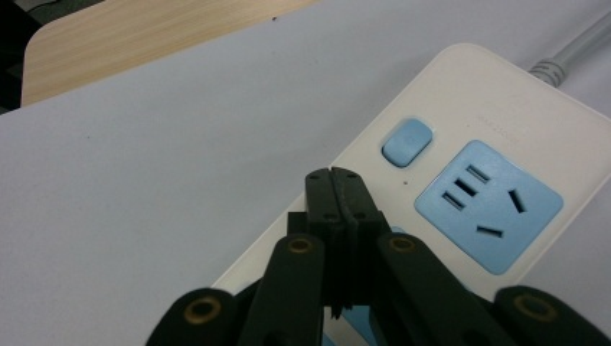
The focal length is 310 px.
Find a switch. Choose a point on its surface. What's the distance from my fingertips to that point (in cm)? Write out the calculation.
Where the fingertips would meet: at (332, 194), depth ≈ 11.4 cm
Switch: at (408, 140), depth ≈ 11.2 cm
Forward = object depth − fingertip depth = 11.2 − 11.4 = -0.2 cm
Right of the fingertips ≈ 2.7 cm
Down from the fingertips ≈ -1.9 cm
Straight-line distance = √(forward² + right² + down²) = √((-0.2)² + 2.7² + (-1.9)²) = 3.3 cm
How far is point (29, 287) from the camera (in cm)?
15.6
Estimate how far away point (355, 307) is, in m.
0.083
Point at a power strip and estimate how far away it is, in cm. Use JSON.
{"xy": [461, 130], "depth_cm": 11.1}
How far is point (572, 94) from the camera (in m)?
0.138
